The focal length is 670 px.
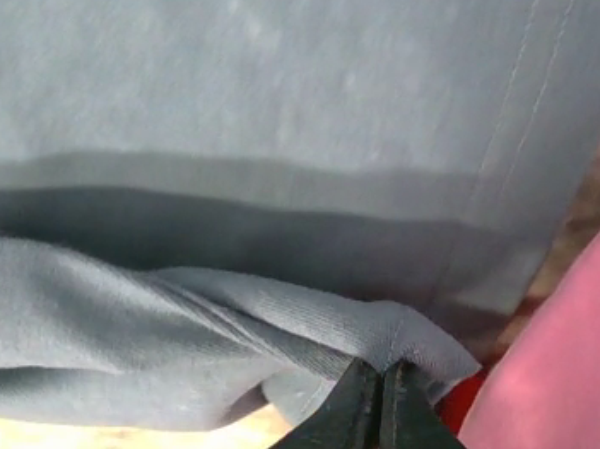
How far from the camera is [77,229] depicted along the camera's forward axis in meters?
0.18

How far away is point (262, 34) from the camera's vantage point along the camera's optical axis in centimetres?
13.3

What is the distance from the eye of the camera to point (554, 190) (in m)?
0.14

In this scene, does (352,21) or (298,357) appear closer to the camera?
(352,21)

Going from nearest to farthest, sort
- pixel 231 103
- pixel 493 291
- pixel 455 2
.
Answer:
pixel 455 2, pixel 231 103, pixel 493 291

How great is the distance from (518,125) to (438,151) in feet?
0.06

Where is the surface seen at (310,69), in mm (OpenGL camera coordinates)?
(2, 30, -136)

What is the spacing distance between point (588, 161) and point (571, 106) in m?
0.01

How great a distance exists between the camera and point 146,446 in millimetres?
259

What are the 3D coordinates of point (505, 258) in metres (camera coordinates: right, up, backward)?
(0.051, -0.008, -0.162)

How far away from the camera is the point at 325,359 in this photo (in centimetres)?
15.8

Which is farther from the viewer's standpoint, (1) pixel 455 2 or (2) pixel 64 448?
(2) pixel 64 448

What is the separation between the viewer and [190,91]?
14.5 centimetres

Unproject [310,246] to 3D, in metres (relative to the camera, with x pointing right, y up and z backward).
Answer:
(0.003, -0.006, -0.171)

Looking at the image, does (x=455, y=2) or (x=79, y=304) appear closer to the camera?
(x=455, y=2)

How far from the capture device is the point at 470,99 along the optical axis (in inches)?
5.27

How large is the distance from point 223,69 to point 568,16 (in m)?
0.07

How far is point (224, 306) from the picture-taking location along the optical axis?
165 millimetres

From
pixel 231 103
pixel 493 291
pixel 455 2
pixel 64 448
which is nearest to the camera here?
pixel 455 2

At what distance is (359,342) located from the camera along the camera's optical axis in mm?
149

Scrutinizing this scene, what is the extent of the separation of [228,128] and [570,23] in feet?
0.24

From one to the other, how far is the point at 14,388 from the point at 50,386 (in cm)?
1.1

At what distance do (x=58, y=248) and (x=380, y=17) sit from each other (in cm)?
9.7
